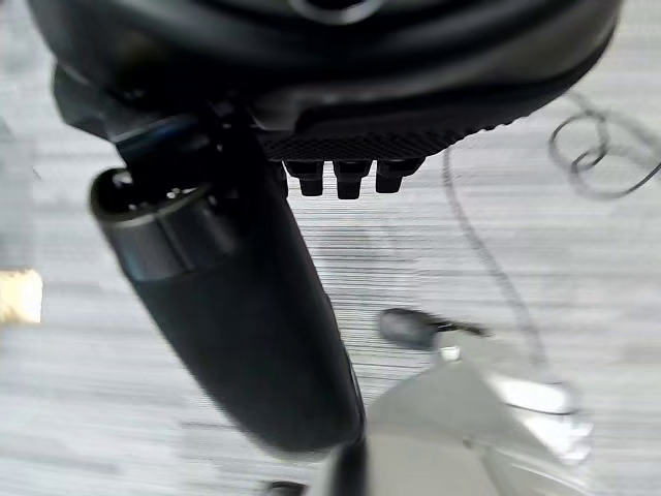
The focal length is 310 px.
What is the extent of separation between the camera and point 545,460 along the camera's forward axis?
175 millimetres

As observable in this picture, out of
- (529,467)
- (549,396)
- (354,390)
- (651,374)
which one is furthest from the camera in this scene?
(651,374)

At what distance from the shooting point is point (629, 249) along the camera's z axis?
1.836ft

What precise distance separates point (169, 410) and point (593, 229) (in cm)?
93.2

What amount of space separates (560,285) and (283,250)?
67.9 cm

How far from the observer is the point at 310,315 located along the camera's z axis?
0.065 metres

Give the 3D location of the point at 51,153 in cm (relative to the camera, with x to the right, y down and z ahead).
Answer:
(-70.6, -26.4, 78.7)

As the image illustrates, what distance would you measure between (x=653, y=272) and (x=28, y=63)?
154.0 cm

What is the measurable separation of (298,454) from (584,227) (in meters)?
0.695

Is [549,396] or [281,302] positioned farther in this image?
[549,396]

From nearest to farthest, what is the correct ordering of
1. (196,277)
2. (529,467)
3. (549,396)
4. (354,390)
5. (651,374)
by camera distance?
(196,277)
(354,390)
(529,467)
(549,396)
(651,374)

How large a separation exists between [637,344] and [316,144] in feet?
2.500

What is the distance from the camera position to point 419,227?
0.621 m

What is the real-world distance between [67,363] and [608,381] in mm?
1133

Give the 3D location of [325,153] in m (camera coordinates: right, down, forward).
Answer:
(-0.001, -0.026, 0.077)

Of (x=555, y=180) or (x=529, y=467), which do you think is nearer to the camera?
(x=529, y=467)

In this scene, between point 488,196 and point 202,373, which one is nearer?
point 202,373

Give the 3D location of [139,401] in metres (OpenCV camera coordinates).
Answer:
(-0.425, 0.323, 0.699)

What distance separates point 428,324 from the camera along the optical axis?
0.583 metres

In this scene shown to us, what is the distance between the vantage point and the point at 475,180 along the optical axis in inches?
23.97

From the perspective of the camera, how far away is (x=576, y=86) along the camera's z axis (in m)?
0.598

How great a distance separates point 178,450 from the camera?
2.230 ft

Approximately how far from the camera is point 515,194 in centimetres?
59.5
